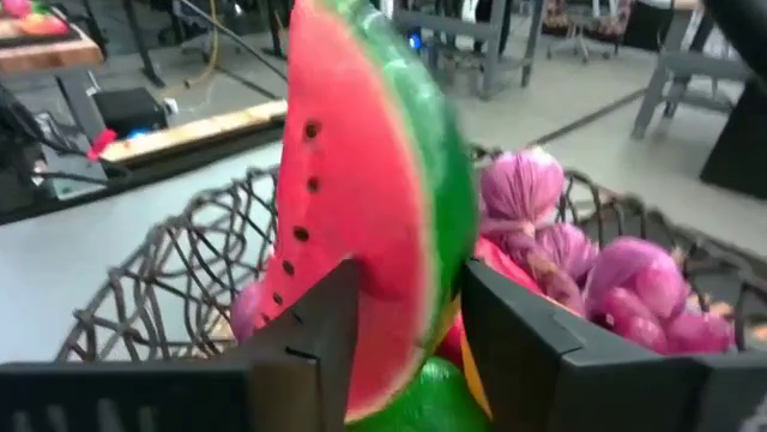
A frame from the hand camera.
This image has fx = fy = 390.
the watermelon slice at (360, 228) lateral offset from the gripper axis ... 1.5 cm to the left
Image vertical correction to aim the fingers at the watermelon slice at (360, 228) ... up
